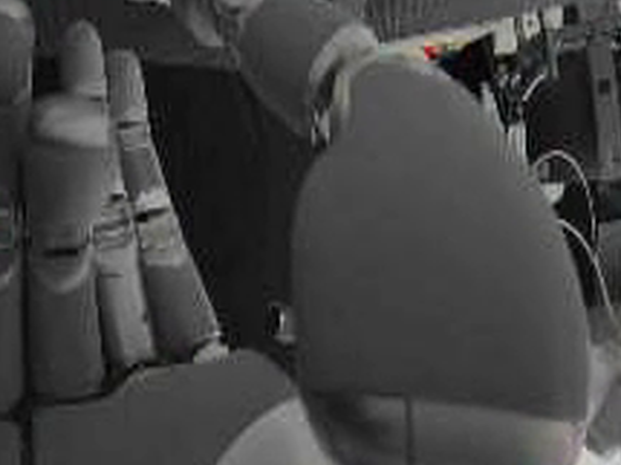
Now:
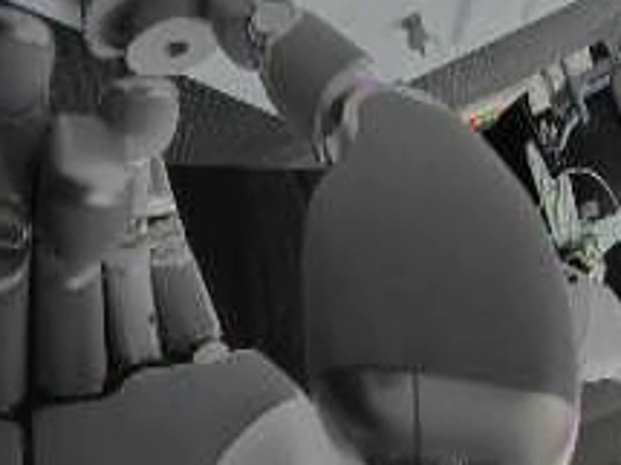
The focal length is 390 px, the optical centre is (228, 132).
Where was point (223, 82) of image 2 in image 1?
out of view
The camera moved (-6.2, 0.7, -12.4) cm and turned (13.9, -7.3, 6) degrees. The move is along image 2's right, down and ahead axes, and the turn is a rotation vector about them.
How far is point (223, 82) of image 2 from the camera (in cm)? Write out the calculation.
Same point in image 1: out of view, so can't triangulate
Estimated depth: about 23.4 cm
